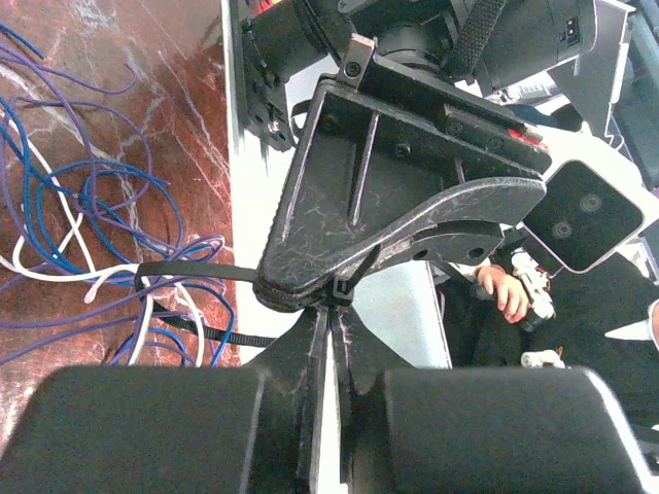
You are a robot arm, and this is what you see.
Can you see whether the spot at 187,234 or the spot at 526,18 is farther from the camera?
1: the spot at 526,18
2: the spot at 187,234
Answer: 2
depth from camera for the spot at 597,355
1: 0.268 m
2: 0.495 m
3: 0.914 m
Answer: 3
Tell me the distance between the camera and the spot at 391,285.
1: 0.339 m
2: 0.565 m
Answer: 2
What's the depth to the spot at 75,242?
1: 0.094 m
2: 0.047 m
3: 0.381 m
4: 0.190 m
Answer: 4
